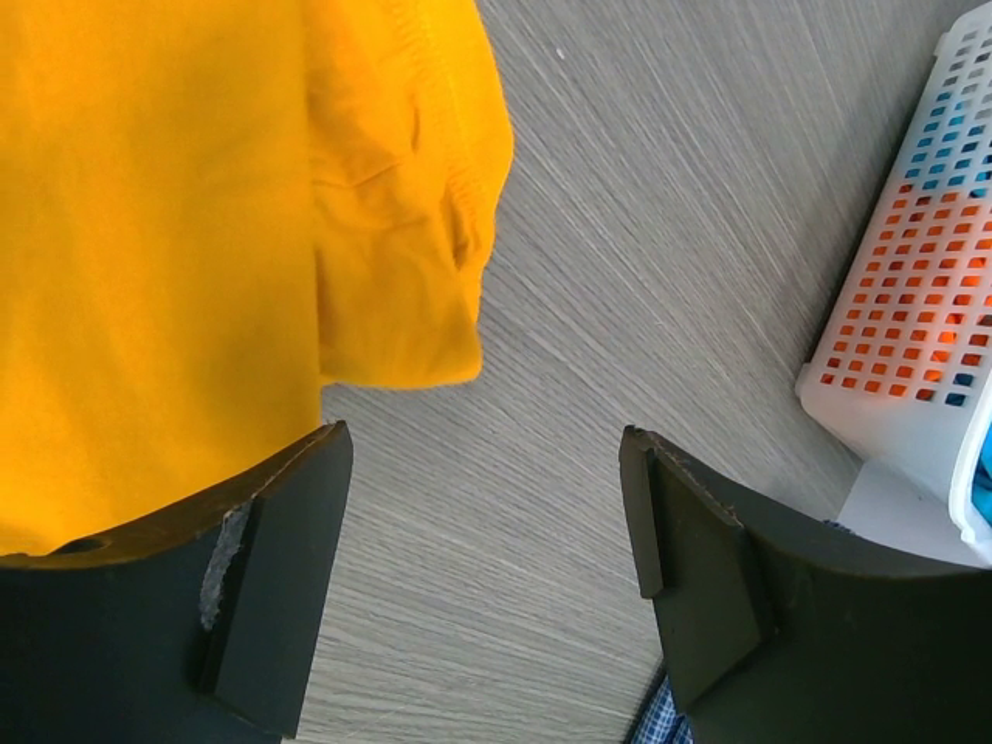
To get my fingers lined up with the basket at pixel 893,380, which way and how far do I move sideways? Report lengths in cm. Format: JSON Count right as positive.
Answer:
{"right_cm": 21.1}
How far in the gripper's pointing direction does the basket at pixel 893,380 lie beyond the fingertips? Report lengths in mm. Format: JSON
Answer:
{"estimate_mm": 119}
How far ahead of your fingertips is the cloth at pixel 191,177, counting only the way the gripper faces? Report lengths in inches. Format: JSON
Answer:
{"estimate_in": 1.7}
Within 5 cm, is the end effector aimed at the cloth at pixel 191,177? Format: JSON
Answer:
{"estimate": false}
